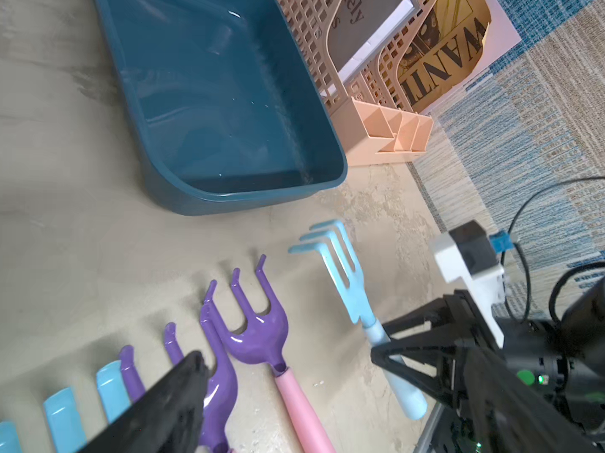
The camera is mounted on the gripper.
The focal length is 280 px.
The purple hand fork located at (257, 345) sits two hundred seventy-six millimetres from the camera.
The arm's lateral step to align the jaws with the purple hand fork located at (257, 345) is eighty-four millimetres to the left.
